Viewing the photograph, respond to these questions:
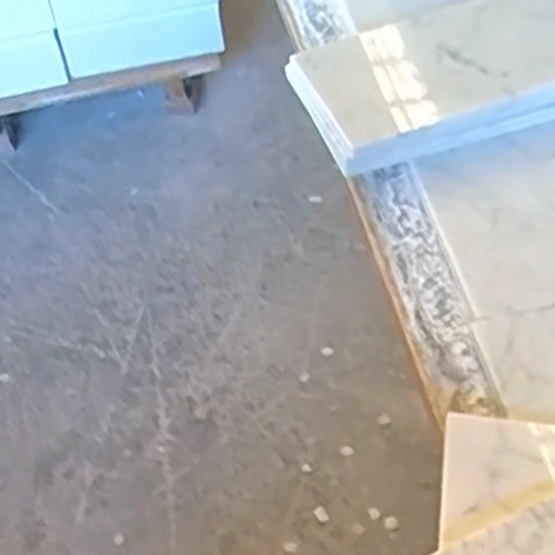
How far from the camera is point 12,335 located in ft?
4.729

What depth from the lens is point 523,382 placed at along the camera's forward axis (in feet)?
1.440

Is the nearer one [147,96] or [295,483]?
[295,483]

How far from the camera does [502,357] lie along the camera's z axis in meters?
0.450

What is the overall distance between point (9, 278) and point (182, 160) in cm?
39.9

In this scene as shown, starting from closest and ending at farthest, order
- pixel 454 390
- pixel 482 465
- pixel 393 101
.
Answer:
pixel 482 465 < pixel 454 390 < pixel 393 101

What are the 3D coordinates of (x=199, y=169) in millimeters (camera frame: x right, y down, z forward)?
(-153, -209, 1638)

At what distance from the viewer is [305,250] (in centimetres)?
149.5

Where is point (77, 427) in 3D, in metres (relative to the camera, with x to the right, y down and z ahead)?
(-0.325, 0.244, 1.336)

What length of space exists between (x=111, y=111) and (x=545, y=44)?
127.5 centimetres

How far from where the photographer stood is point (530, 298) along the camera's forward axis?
0.471m

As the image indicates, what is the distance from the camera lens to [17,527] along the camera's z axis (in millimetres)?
1250

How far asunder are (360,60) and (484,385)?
217 mm

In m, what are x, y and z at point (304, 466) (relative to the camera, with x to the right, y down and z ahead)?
(0.040, 0.287, 1.273)

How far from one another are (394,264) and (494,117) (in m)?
0.114

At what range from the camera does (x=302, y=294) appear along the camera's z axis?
4.781 feet

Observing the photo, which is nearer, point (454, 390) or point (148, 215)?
point (454, 390)

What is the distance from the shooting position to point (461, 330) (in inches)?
18.52

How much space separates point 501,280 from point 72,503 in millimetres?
958

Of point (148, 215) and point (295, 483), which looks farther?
point (148, 215)

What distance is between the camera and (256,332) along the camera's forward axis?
56.32 inches

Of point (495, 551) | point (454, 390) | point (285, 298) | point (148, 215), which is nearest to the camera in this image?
point (495, 551)

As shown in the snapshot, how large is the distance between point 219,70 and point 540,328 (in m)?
1.347
